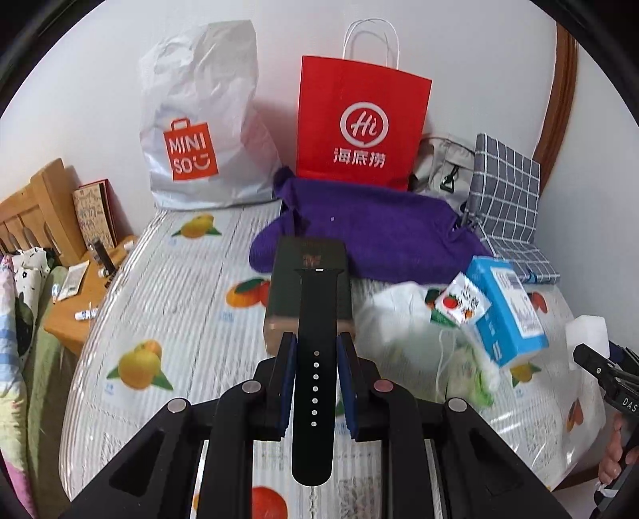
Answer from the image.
Distance, pixel (475,224) to pixel (146,110)? In mm, please. Roughly is fine.

626

What's the distance to pixel (146,110) from the camera position? In mm, please. Roughly is fine.

247

depth check: pixel (342,353) beyond pixel (258,386)? Answer yes or no.

Yes

closer to camera: pixel (193,310) or pixel (475,224)?

pixel (193,310)

Tell me how far into the scene pixel (248,262) sits, measured from the camera. In mm, please. Roughly is fine.

329

Along the viewing direction, how far away is pixel (417,218)? In mm, please. Roughly is fine.

445

